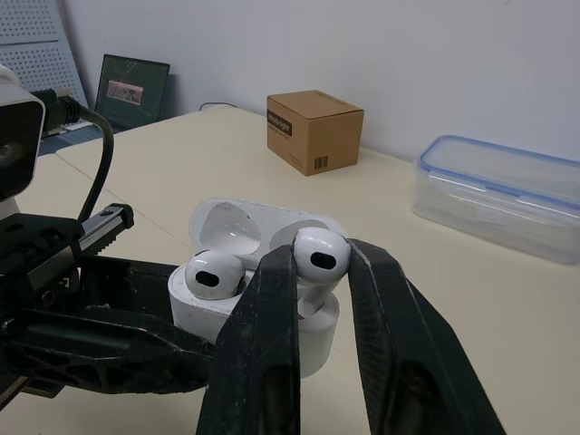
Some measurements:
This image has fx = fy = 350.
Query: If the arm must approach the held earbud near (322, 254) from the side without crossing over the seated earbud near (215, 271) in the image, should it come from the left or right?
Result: right
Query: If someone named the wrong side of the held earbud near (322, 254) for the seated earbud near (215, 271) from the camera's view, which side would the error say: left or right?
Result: right
